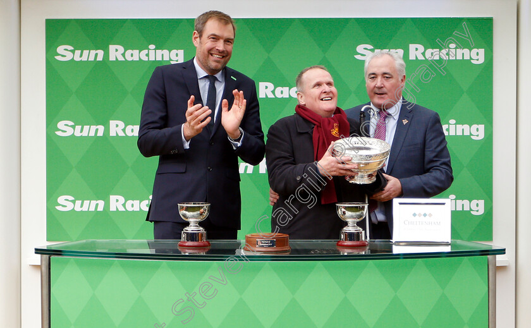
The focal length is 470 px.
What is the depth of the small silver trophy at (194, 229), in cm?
211.3
